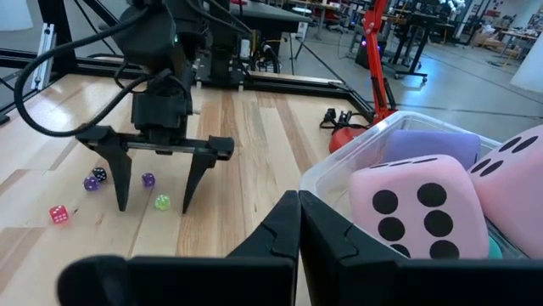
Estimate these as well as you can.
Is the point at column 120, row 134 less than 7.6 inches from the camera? no
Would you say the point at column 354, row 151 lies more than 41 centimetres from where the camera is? no
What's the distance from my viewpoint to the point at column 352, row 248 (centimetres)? 6.2 centimetres
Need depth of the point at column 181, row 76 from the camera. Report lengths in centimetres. 34.5 centimetres
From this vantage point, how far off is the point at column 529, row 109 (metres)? 3.929 metres
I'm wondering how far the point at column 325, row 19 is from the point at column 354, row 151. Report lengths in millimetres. 6021 millimetres
